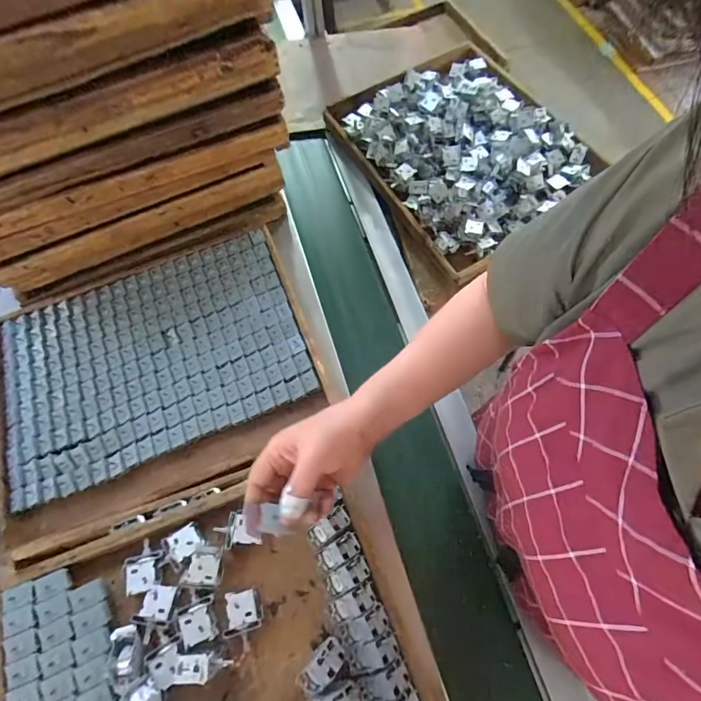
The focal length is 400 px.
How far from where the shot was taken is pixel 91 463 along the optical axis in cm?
57.8

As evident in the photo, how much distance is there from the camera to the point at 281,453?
36.3cm

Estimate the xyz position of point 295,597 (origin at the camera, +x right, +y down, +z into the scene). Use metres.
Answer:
(-0.062, 0.281, 0.453)

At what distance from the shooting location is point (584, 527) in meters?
0.25

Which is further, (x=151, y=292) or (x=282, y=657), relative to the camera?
(x=151, y=292)

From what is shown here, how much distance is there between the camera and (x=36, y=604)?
418 mm

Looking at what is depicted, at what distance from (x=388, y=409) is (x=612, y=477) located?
0.19m

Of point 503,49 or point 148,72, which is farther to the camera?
point 503,49

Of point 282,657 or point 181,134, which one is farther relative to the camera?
point 181,134

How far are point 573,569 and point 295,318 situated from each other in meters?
0.50

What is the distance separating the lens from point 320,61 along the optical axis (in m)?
1.04

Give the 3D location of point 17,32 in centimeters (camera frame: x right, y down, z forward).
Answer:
(-31.1, -29.8, 37.6)

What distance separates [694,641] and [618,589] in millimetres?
39

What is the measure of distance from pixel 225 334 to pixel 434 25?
52.40 inches

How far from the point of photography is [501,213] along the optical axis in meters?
0.74

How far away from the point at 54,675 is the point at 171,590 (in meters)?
0.12

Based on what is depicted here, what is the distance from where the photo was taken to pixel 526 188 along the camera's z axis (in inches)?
29.50

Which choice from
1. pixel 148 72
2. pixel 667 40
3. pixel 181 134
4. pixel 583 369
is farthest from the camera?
pixel 667 40

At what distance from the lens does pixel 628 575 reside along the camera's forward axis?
0.725 feet

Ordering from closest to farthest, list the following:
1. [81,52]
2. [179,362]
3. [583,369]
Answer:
[583,369] < [81,52] < [179,362]

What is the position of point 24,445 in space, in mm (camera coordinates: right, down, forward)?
(-486, 141, 596)

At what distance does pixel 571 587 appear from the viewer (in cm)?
25.8

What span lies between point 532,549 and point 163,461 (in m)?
0.52
